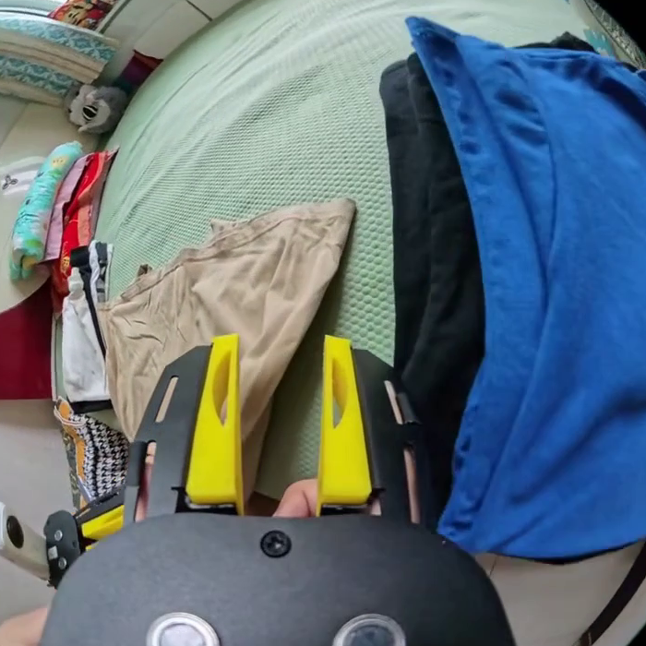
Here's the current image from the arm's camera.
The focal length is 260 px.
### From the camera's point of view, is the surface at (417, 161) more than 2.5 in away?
yes

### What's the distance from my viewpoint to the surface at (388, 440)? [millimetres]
That's 72 mm.

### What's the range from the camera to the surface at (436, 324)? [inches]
4.5 in from the camera.

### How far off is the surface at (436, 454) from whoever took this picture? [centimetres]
About 11.4 cm from the camera.

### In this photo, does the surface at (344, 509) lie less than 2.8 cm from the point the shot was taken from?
no

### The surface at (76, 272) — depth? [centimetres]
Somewhere near 37.2 cm.

